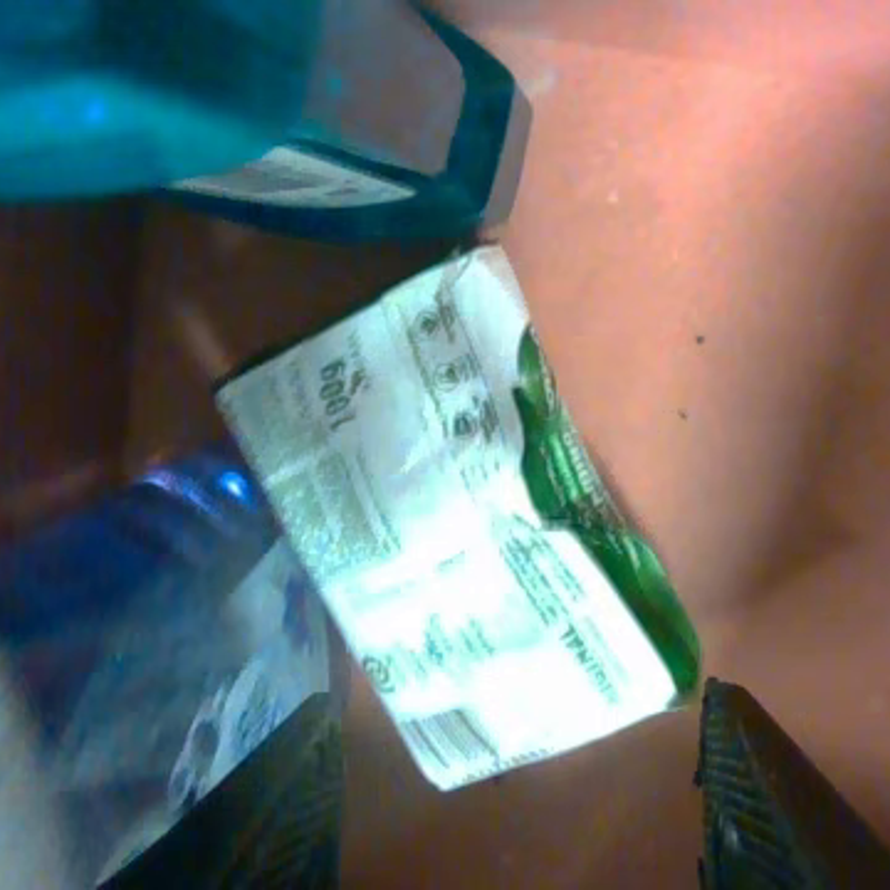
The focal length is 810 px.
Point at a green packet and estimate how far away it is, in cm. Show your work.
Location: (480, 559)
Edge pixels: (353, 314), (573, 748)
Apparent span = √((573 − 353)² + (748 − 314)²) = 487 px
Physical span ≈ 8.1 cm
Depth = focal length × physical span / apparent span = 810 × 8.1 / 487 = 13.5 cm
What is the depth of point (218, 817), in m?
0.065
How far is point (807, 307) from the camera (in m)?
0.148
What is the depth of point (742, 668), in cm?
16.3
